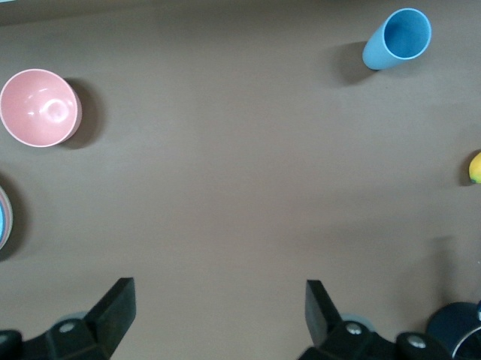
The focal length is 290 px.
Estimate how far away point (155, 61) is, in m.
0.549
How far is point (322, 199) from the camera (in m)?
0.578
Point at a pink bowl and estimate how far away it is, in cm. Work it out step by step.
Pixel: (40, 109)
Opposite edges: (40, 69), (40, 146)
Size in the image = 146 − 69 = 77 px
True size ≈ 13.5 cm
Depth = focal length × true size ÷ size in the image = 290 × 13.5 ÷ 77 = 50.8 cm
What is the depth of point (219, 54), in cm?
54.9
